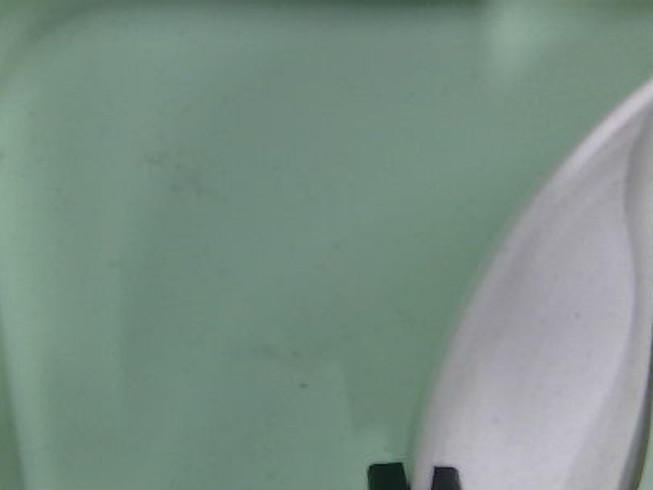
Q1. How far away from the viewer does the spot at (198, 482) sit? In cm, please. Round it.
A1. It's roughly 18 centimeters from the lens.

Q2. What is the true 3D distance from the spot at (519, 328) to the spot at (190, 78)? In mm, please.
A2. It comes to 92 millimeters.

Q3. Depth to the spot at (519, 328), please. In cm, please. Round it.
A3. Looks like 17 centimeters.

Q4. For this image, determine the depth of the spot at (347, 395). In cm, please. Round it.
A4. I'd say 19 centimeters.

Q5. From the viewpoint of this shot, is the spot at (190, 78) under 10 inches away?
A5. Yes.

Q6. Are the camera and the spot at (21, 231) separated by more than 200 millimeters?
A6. No.

